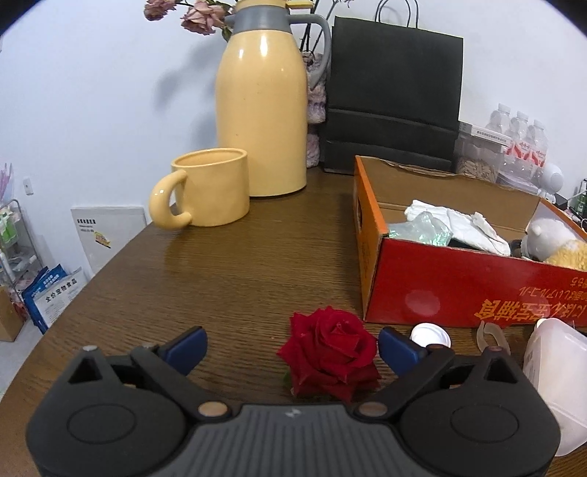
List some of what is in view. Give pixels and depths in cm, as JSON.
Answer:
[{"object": "black paper bag", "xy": [394, 98], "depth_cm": 41.1}, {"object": "yellow mug", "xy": [210, 188], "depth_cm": 28.4}]

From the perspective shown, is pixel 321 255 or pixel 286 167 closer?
pixel 321 255

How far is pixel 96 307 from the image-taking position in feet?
0.637

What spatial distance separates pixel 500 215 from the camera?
0.334m

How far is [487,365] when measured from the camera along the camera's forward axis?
71mm

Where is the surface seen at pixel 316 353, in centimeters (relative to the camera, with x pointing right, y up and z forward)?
(1.2, -4.6, 13.9)

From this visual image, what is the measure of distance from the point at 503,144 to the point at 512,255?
0.885 feet

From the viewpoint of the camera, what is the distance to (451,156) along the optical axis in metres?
0.440

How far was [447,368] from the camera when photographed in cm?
7.9

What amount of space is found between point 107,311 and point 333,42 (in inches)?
21.14

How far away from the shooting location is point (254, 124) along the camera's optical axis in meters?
0.326

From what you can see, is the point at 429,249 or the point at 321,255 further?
the point at 321,255

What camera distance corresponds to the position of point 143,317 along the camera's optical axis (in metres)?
0.190

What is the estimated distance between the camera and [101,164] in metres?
0.689

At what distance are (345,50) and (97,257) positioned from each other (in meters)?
1.124

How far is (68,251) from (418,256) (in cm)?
139.5

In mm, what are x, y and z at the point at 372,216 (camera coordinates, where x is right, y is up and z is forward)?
(53, 33, 180)

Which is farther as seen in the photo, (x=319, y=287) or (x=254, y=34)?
(x=254, y=34)
